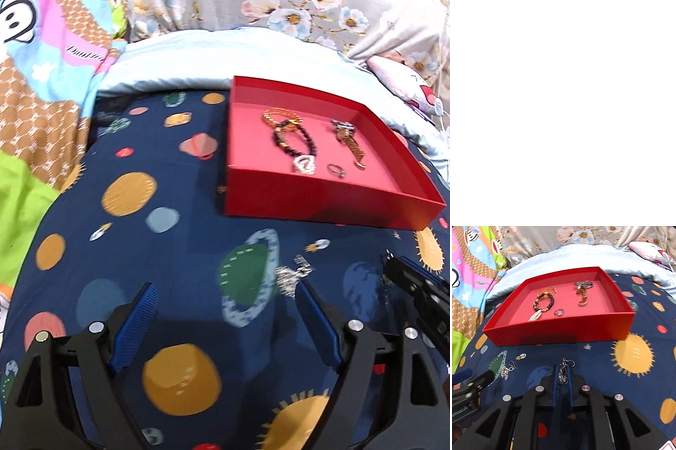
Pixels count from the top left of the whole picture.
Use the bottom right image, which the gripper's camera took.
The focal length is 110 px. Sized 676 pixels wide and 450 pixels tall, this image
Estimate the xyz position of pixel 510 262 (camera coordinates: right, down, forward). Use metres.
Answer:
(-0.548, -0.784, 0.787)

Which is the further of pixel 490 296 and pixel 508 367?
pixel 490 296

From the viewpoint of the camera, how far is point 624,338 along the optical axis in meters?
0.138

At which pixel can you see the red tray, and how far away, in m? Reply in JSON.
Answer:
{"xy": [559, 331], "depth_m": 0.139}

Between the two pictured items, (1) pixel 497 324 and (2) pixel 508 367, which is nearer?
(2) pixel 508 367

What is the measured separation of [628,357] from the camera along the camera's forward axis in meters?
0.124

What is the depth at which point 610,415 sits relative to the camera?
59mm

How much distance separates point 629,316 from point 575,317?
65mm

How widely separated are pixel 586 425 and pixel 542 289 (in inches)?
14.07

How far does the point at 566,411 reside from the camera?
4.02 inches

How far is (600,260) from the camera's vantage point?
0.378 meters

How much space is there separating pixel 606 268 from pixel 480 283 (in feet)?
2.139

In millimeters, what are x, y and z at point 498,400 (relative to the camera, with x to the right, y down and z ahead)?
(-101, 96, 120)

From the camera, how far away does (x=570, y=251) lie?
0.701 metres

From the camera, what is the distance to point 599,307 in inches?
7.97

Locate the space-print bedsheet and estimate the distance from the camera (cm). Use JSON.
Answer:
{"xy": [648, 381], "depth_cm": 9.6}

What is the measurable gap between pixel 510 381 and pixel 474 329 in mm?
331

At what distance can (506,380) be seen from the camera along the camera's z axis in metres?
0.141
